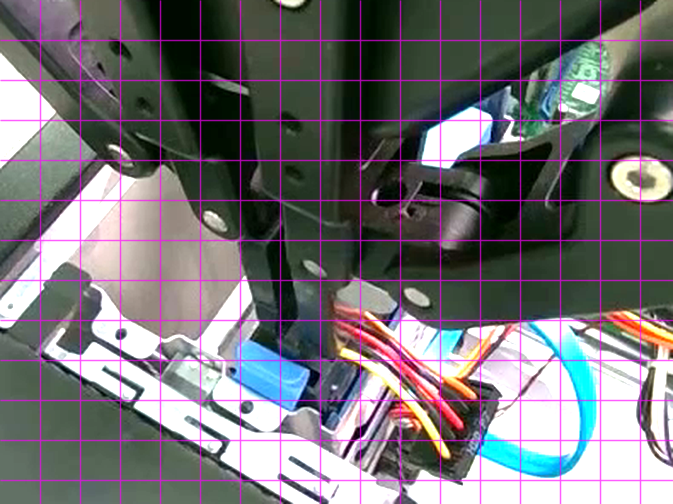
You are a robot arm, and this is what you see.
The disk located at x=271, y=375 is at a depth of 15.1 cm.
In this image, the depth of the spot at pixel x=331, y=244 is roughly 11.5 cm.
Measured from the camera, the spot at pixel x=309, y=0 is 6.6 cm away.
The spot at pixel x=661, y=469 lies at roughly 28.9 cm from the camera.
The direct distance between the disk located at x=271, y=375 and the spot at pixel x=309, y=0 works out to 10.0 cm.
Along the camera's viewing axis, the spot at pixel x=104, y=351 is 14.8 cm out.
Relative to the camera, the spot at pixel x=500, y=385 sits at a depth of 31.2 cm.
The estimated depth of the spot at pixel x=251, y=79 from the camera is 8.0 cm.
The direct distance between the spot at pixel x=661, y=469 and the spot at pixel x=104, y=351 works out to 25.1 cm.
